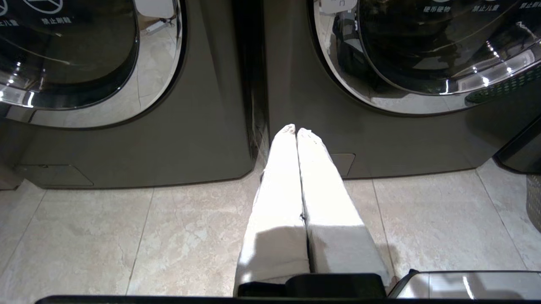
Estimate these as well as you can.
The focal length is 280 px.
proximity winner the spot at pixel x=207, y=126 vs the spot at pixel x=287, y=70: The spot at pixel x=287, y=70
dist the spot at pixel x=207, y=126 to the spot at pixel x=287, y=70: 234mm
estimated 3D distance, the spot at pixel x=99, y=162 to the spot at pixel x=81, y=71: 287mm
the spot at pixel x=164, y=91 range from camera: 536mm
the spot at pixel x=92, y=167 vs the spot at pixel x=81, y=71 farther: The spot at pixel x=92, y=167
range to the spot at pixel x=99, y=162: 713mm
